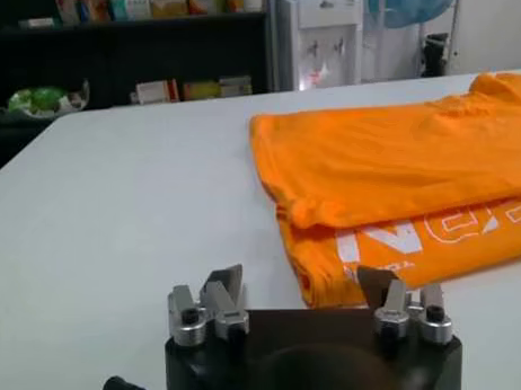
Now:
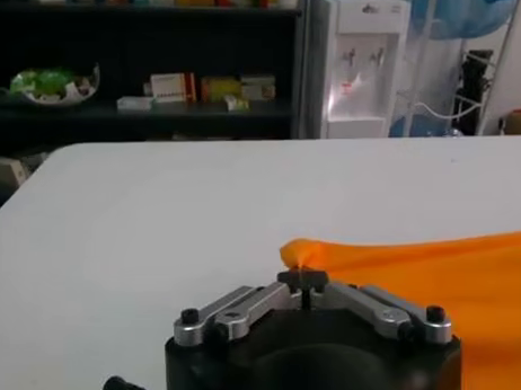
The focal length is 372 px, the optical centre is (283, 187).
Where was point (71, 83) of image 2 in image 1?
[64, 97]
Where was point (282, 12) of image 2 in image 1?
[248, 15]
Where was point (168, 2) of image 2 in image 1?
[146, 16]
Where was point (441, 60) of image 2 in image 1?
[402, 47]
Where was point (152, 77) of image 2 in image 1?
[138, 86]
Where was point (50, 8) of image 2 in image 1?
[38, 30]
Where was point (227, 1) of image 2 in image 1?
[199, 10]
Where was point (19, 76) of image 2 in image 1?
[16, 95]
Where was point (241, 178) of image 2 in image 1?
[202, 120]
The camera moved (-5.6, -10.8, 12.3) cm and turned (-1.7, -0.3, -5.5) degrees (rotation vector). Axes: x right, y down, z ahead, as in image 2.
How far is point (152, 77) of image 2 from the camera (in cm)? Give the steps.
Match in image 1: (138, 86)
Lens distortion: small
With the camera's turn undone = (138, 86) rotated by (1.7, 0.3, 5.5) degrees = (150, 61)
Parallax in y = 61 − 77 = -16 px
Pixels from centre = 61 − 187 = -126 px
Depth = (focal length × move down − pixels from centre × move ahead) ÷ parallax = (372 × (-10.8) − (-126) × 12.3) ÷ (-16) = (-4017.6 − (-1549.8)) ÷ (-16) = -2467.8 ÷ (-16) = 154.2 cm
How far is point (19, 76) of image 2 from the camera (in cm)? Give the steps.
Match in image 1: (16, 95)
Lens distortion: small
With the camera's turn undone = (16, 95) rotated by (1.7, 0.3, 5.5) degrees = (27, 58)
Parallax in y = 58 − 76 = -18 px
Pixels from centre = 58 − 187 = -129 px
Depth = (focal length × move down − pixels from centre × move ahead) ÷ parallax = (372 × (-10.8) − (-129) × 12.3) ÷ (-18) = (-4017.6 − (-1586.7)) ÷ (-18) = -2430.9 ÷ (-18) = 135.1 cm
